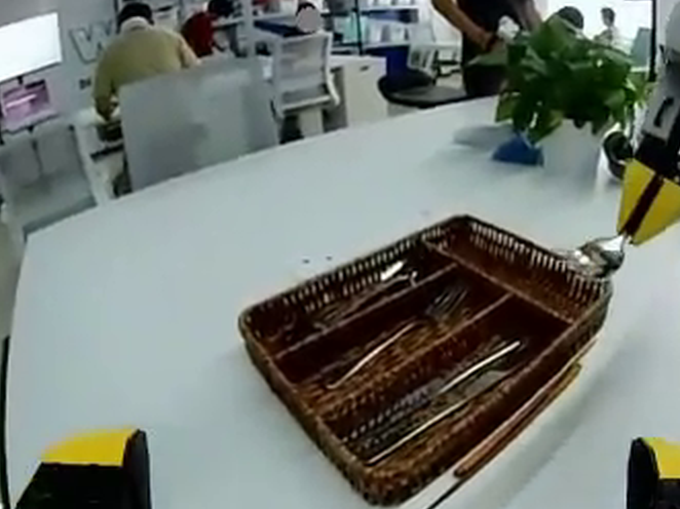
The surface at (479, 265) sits 56 centimeters from the camera.
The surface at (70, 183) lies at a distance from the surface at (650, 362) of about 204 centimeters.
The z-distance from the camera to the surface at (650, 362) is 37 centimeters.
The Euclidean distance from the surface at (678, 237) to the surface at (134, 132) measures 133 centimeters.
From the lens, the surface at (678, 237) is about 56 centimeters away.
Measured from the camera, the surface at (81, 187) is 166 centimeters away.
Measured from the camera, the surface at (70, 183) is 164 centimeters away.
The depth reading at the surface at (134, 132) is 111 centimeters.
